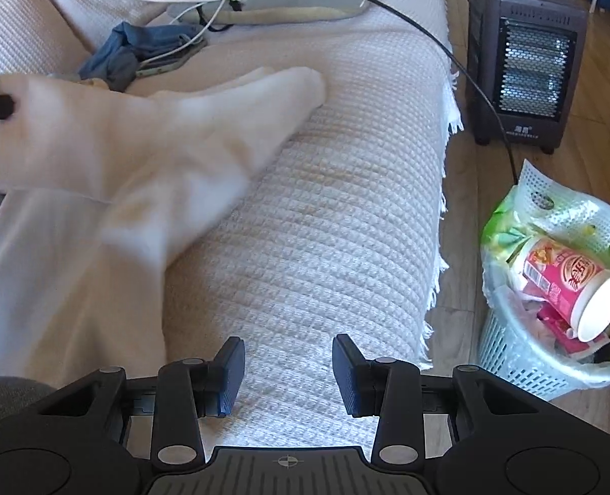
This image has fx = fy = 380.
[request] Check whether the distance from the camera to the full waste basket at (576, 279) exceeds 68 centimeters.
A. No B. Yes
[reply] A
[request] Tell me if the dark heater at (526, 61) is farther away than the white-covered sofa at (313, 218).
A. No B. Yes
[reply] B
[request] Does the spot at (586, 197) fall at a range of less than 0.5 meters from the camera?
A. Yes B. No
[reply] A
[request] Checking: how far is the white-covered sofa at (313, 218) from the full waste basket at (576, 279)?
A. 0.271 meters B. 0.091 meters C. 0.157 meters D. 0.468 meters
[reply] A
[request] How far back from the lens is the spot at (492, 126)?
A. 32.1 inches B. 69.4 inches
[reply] A
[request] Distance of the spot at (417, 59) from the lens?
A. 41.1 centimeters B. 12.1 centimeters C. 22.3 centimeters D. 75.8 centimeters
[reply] A
